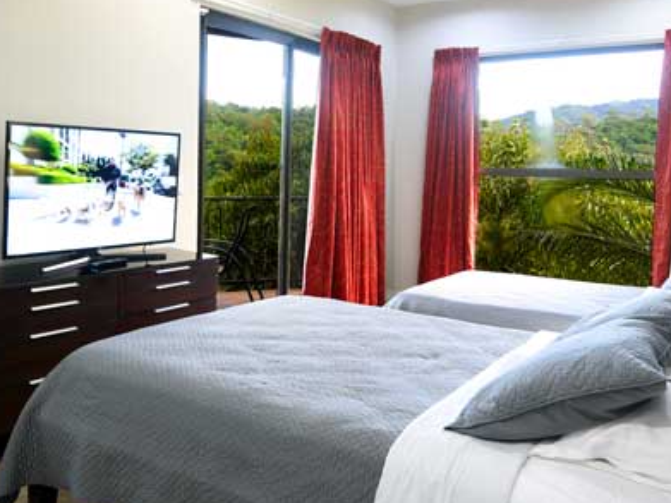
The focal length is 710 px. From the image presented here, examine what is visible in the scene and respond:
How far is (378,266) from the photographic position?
594 centimetres

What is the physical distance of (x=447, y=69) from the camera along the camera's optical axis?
6069mm

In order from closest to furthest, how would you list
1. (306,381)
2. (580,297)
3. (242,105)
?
(306,381) < (580,297) < (242,105)

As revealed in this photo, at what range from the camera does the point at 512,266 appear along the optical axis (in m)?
6.24

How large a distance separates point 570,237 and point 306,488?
4792mm

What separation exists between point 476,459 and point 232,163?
3.77 m

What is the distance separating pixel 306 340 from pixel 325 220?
287 cm

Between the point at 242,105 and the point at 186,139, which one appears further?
the point at 242,105

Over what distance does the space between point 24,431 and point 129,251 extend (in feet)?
5.84

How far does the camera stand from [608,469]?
5.17 ft

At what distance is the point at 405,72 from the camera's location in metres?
6.34

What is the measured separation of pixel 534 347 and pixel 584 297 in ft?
5.70

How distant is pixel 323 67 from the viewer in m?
5.25

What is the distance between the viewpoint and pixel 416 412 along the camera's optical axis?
1.87 meters

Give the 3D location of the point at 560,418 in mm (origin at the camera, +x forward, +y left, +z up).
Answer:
(1664, -487, -365)

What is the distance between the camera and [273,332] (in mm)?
2589

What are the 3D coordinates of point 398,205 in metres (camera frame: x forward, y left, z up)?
(6.47, -0.55, 0.42)

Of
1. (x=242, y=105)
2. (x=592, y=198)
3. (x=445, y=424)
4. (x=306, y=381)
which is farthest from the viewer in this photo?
(x=592, y=198)

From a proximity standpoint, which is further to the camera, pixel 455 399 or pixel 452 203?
pixel 452 203

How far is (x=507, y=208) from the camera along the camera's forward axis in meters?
6.21

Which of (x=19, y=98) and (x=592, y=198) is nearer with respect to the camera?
(x=19, y=98)

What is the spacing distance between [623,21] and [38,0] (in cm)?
422

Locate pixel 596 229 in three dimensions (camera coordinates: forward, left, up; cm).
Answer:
(594, -203, 19)
